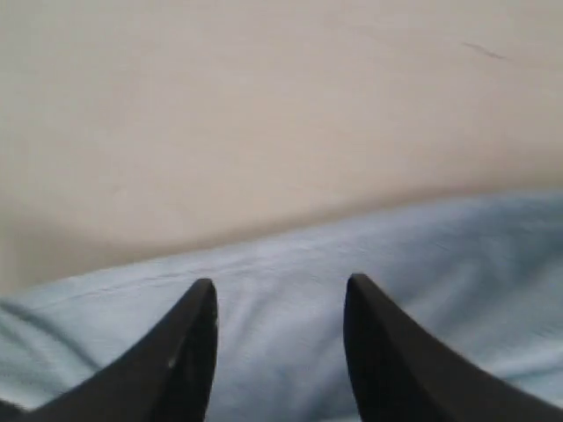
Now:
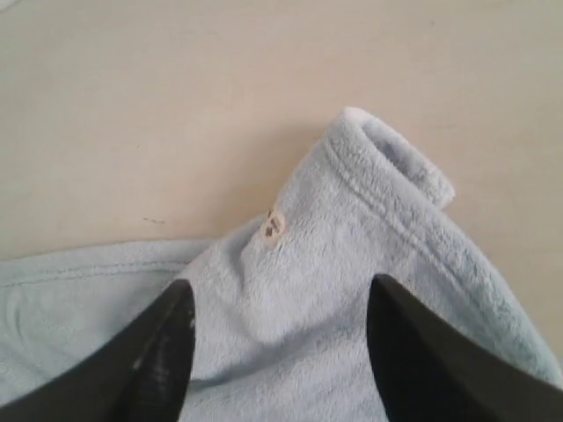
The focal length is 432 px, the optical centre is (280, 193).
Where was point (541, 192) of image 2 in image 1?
out of view
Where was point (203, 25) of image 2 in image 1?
out of view
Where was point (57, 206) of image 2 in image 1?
out of view
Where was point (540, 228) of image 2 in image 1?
out of view
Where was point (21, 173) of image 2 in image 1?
out of view
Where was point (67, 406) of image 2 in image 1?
on the gripper
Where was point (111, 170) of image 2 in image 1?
out of view
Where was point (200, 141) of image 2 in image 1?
out of view
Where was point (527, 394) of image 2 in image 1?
on the gripper
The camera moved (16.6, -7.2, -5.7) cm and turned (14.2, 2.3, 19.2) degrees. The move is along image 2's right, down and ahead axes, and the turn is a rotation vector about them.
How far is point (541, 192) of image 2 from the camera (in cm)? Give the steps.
Match in image 1: out of view, so can't triangulate
Estimated depth ≈ 22.3 cm
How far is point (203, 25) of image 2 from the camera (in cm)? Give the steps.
Match in image 1: out of view, so can't triangulate
Estimated depth ≈ 32.0 cm
